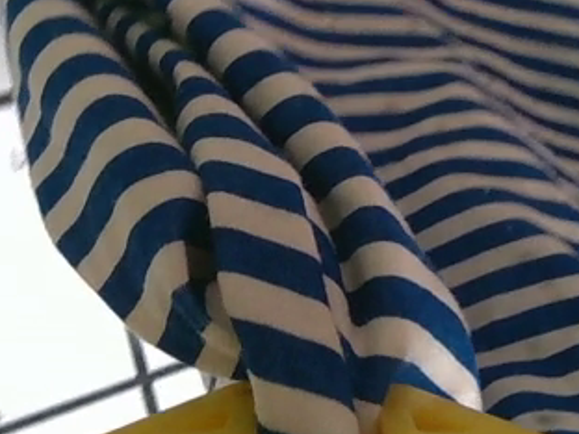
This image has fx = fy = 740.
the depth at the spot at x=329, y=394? 7.4cm.
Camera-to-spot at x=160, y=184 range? 8.9cm.
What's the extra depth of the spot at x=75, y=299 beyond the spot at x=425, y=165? 4.0cm.
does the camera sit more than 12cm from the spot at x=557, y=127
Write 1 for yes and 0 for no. 1
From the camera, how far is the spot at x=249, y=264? 8.0cm.
